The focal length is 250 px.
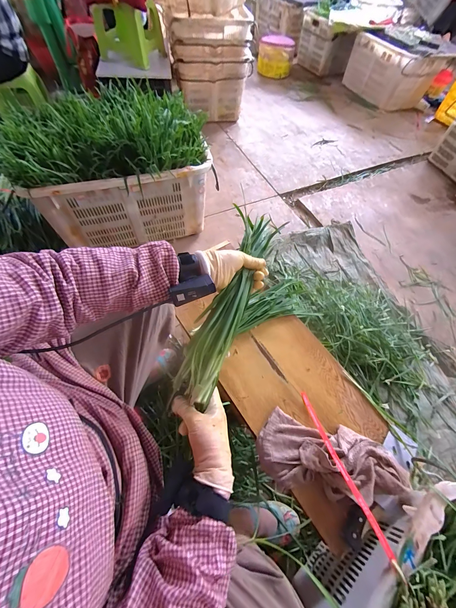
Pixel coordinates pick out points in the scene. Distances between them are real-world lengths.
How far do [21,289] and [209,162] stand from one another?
802mm

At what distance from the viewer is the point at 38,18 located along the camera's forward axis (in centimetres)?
154.4

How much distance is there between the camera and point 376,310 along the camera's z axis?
1.011 metres

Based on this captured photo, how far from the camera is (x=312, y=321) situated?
989 mm

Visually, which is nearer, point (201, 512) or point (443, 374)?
point (201, 512)

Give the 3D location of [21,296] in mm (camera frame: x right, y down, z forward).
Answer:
(-235, -9, 282)

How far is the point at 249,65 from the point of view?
4.642 ft

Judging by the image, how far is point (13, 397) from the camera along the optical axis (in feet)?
0.829

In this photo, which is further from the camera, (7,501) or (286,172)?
(286,172)

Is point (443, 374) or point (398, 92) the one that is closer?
point (443, 374)

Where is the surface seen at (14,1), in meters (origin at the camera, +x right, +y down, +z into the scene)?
(-1.359, -1.927, 1.575)

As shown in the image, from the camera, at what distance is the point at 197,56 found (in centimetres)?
133.8

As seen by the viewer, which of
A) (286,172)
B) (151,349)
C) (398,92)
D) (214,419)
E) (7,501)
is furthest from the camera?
(398,92)

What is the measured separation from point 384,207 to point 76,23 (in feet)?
7.003

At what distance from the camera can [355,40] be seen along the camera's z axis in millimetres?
1878

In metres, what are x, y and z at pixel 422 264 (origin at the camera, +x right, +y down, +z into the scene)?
(0.949, -0.192, 1.208)

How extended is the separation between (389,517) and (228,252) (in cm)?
66.0

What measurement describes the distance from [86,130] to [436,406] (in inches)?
60.51

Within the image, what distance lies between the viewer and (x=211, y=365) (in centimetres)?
41.3

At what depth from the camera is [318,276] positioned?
1128 mm

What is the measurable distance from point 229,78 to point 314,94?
87.9cm

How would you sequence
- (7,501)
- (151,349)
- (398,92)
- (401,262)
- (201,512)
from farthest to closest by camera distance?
(398,92)
(401,262)
(151,349)
(201,512)
(7,501)

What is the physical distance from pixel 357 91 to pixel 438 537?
8.963 feet
